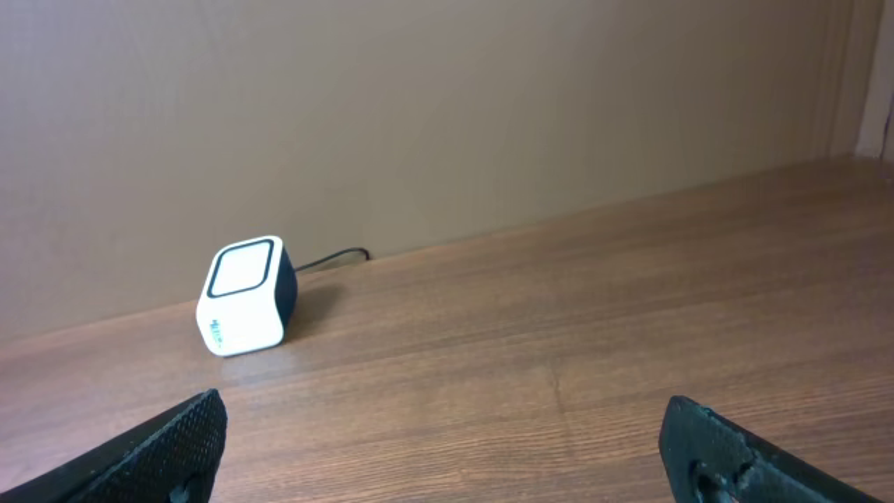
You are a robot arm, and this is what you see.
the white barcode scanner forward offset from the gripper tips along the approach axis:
34.7 centimeters
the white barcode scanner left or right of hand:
left
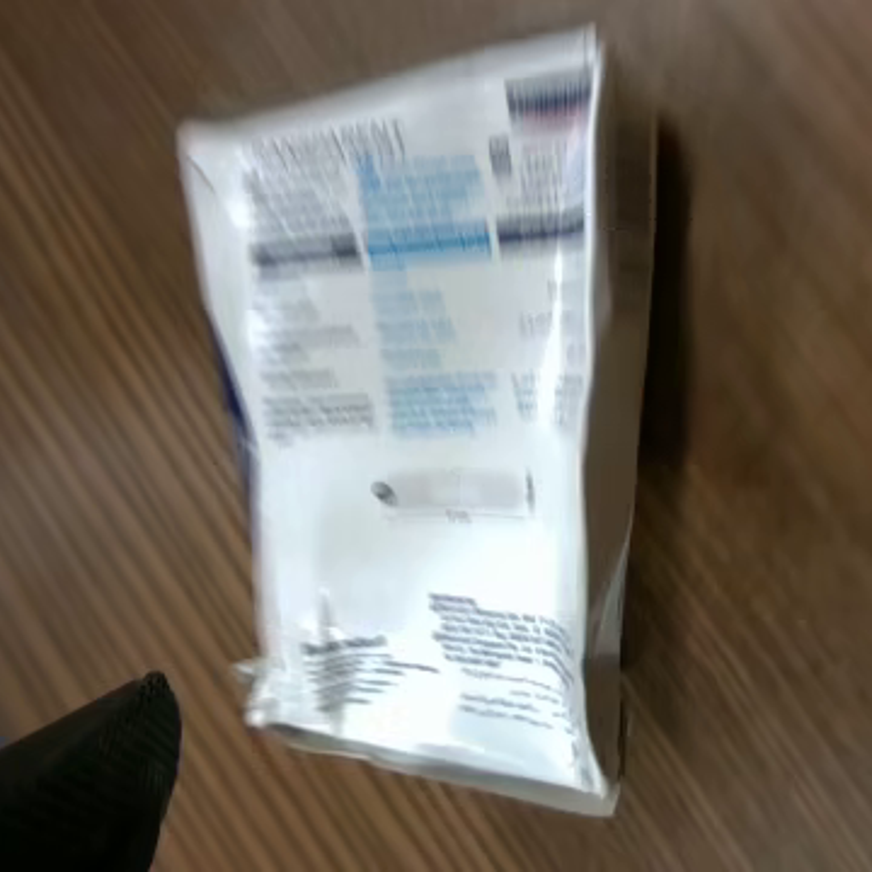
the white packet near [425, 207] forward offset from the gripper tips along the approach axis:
4.0 centimeters
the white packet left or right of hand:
left
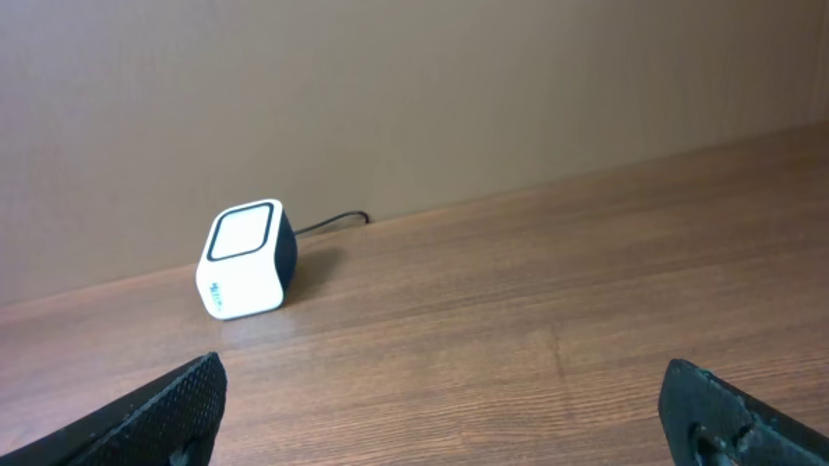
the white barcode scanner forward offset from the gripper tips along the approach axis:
34.7 centimeters
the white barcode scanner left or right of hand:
left
